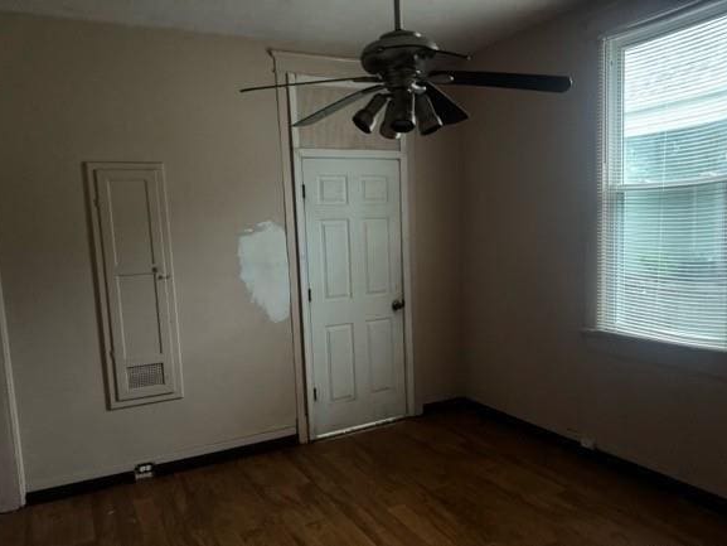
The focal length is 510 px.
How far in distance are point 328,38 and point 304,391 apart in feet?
8.03

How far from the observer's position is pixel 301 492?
3.02 metres

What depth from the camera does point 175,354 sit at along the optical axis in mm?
3284

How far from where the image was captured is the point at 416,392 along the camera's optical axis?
4164mm

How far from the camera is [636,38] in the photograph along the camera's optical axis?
2.85 metres

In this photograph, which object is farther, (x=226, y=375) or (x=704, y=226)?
(x=226, y=375)

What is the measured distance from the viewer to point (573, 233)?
329cm

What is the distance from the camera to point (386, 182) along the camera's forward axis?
3.92 m

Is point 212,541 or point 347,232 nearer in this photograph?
point 212,541

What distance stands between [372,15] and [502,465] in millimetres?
2887

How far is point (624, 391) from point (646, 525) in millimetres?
754

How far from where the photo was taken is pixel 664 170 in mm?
2766

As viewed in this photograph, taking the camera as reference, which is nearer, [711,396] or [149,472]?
[711,396]

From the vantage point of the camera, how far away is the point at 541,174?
11.4ft

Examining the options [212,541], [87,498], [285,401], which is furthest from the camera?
[285,401]

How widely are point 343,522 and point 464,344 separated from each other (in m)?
2.03

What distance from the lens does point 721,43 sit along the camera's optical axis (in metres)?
2.49

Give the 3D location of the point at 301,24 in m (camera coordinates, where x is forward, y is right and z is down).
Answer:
(3.17, -0.38, -1.54)

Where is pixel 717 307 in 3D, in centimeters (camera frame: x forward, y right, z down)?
(259, 177, 17)

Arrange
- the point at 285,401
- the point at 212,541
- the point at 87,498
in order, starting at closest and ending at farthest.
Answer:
the point at 212,541 → the point at 87,498 → the point at 285,401

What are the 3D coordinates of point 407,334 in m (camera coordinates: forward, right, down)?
(4.12, 0.35, 0.49)

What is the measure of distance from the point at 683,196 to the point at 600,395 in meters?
1.28

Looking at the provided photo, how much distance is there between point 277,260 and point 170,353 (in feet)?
3.05
